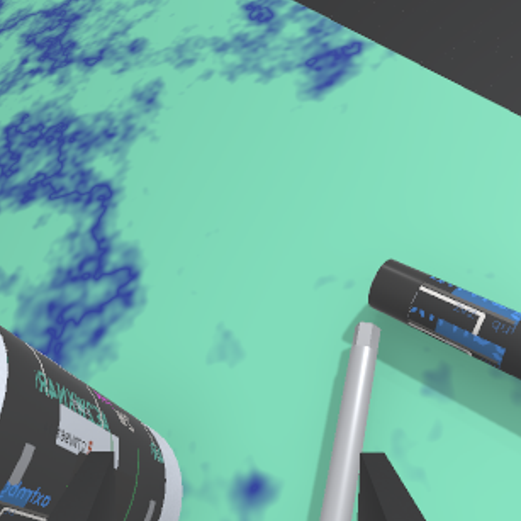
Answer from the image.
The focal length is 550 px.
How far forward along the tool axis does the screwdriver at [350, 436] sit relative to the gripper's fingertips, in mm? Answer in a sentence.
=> Along where the gripper points, the separation between its tips and the screwdriver at [350, 436] is 71 millimeters.
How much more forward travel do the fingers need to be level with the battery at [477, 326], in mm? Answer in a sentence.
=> The along-axis distance from the fingertips to the battery at [477, 326] works out to 78 millimeters.
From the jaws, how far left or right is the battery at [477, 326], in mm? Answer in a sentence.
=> To be in line with the battery at [477, 326], the fingertips should slide 82 millimeters to the right.
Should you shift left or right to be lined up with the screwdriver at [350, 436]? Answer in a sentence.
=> With respect to the fingers, the screwdriver at [350, 436] is located on the right.
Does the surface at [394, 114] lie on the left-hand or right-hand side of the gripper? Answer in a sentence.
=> To reach the surface at [394, 114], the hand has to go right.
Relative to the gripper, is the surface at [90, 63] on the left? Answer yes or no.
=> yes
